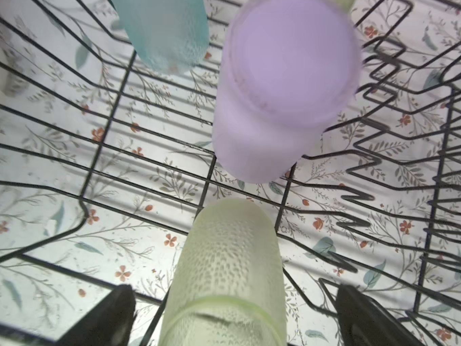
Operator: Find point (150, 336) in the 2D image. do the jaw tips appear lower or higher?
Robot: higher
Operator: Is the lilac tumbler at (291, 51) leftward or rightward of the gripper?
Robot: right
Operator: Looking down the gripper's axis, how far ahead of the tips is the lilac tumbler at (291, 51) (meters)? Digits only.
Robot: 0.043
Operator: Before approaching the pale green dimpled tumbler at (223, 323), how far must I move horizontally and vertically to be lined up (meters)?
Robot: 0.004 left, then 0.010 down
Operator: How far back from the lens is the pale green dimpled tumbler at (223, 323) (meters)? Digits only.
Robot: 0.096
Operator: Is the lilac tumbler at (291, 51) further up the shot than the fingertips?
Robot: yes
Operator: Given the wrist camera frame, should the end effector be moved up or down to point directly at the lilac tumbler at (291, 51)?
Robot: up
